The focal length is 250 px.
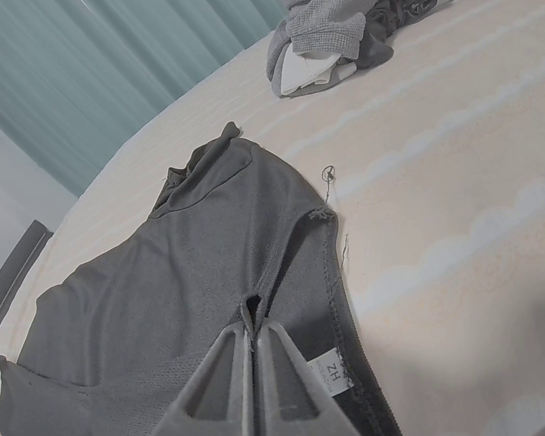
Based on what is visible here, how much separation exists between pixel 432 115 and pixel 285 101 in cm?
20.4

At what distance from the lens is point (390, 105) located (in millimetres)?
195

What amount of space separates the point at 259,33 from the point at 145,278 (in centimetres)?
149.0

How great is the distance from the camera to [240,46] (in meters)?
1.260

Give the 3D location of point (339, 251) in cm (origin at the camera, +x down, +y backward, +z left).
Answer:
(2.0, -14.5, -4.0)

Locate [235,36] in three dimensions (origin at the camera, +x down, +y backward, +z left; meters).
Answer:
(-1.047, -1.218, 0.194)

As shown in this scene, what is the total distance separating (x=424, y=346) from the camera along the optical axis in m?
0.092

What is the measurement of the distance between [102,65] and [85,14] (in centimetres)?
36.7

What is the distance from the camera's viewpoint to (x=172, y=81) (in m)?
1.391

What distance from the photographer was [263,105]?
13.92 inches

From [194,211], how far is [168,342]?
136mm

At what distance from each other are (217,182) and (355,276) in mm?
184

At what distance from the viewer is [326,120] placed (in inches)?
9.24

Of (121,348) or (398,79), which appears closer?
(121,348)

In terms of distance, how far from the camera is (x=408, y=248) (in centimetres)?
12.2

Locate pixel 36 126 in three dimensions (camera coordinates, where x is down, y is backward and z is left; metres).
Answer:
(-0.746, -1.475, 2.002)

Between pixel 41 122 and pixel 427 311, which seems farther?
pixel 41 122

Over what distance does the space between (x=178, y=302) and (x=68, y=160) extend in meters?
2.457

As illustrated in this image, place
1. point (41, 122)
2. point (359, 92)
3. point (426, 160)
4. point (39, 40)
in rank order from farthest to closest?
point (41, 122) → point (39, 40) → point (359, 92) → point (426, 160)

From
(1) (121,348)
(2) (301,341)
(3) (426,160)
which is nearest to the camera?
(2) (301,341)

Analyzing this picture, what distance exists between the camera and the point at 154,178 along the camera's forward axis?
0.446m

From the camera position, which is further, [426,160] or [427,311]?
[426,160]

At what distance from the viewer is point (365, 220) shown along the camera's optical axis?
14.7cm
